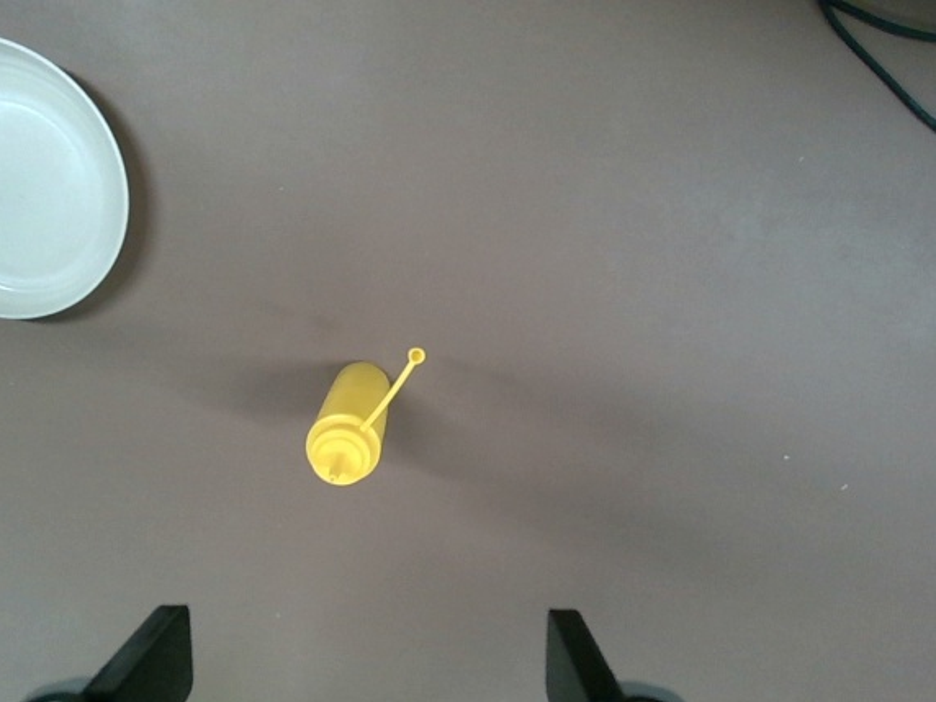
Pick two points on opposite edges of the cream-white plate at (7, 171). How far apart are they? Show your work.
Physical size ≈ 19.8 cm
Edges: (9, 41), (9, 316)
Size in the image = 316 - 41 = 275 px
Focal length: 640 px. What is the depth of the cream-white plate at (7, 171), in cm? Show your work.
Distance = focal length · physical size / size in the image = 640 · 19.8 / 275 = 46.1 cm
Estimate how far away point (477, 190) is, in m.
0.488
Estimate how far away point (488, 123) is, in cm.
47.4
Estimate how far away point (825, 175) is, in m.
0.485
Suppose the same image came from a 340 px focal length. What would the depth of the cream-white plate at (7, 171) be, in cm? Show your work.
Distance = focal length · physical size / size in the image = 340 · 19.8 / 275 = 24.5 cm
